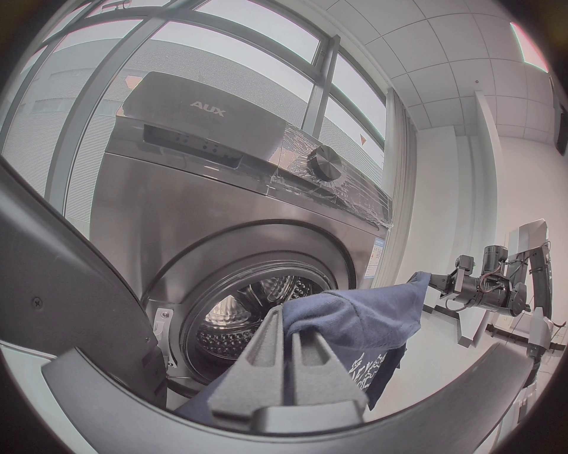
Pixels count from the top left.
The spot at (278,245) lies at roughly 23.1 centimetres from the camera.
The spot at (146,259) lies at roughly 14.1 centimetres from the camera.
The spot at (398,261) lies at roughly 187.0 centimetres from the camera.
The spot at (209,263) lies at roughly 18.6 centimetres from the camera.
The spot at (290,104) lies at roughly 101.8 centimetres from the camera.
